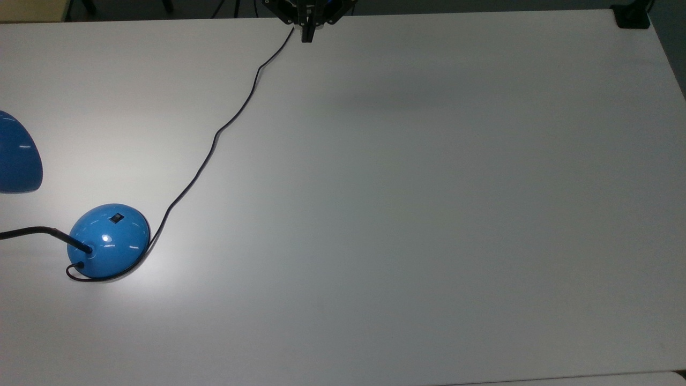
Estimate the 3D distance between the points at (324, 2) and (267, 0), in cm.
7.2
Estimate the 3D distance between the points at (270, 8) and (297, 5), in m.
0.036
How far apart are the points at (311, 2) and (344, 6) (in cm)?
4.4
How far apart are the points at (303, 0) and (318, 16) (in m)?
0.039
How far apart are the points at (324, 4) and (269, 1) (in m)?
0.069
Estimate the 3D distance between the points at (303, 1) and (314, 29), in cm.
7.5
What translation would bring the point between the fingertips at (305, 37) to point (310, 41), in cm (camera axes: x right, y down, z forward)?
0.7, 0.8, -0.8
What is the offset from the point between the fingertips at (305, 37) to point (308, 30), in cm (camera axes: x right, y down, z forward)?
0.6, -0.4, -1.6
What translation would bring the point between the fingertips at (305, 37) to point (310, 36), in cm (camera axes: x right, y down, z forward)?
0.7, 0.4, -1.8
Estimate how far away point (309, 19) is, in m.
0.668
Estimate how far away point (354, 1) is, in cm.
62.0
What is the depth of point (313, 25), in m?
0.655
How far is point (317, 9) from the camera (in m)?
0.619
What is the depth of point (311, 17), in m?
0.655
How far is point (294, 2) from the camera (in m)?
0.612
